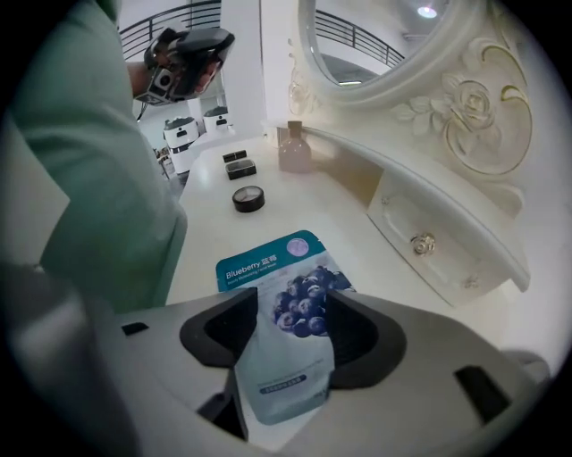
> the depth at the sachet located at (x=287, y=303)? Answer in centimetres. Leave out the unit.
10.7
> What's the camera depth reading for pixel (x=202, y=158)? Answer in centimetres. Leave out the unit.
45.1
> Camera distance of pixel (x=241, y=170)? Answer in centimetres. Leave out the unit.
27.9
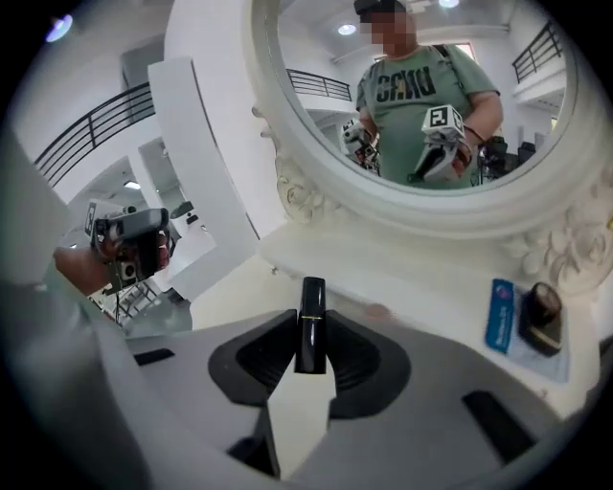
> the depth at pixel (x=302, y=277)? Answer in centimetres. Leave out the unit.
25.4
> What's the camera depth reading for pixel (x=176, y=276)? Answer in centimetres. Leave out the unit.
63.0
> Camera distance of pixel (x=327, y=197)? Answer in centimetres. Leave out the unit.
27.7
